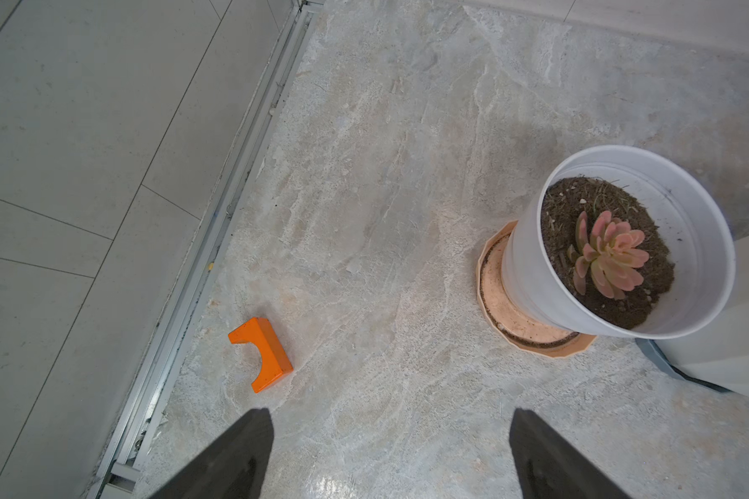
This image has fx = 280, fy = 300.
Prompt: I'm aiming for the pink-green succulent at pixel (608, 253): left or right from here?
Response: Easy: right.

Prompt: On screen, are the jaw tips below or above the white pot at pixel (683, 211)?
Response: In the photo, the jaw tips are below the white pot at pixel (683, 211).

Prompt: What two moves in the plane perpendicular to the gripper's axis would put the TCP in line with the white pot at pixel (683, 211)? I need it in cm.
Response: To center the white pot at pixel (683, 211) on the tool axis, the gripper moves 21.9cm to the right and 2.4cm up.

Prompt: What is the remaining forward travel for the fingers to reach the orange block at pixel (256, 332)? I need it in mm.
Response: That'd be 145mm.

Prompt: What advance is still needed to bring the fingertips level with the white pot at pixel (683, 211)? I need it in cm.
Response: Something like 14.0cm.

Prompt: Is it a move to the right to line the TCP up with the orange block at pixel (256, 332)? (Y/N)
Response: N

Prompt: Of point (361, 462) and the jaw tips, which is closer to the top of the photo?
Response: The jaw tips are nearer the top of the photo than point (361, 462).

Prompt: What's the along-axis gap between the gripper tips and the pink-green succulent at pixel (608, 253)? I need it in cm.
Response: Estimated 12.5cm.

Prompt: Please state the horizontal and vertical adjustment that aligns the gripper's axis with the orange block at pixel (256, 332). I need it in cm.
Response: The gripper should go 12.7cm to the left and 8.8cm down.

